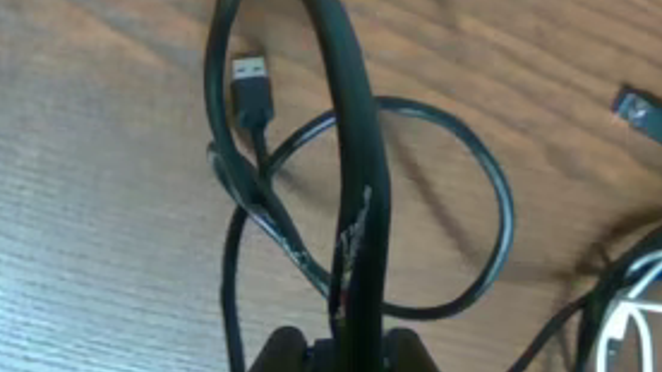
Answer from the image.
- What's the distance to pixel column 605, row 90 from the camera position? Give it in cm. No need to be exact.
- 35 cm
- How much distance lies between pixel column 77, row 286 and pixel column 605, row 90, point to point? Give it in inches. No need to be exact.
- 9 in
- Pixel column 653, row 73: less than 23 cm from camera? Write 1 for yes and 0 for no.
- 0
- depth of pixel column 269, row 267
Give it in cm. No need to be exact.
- 32 cm
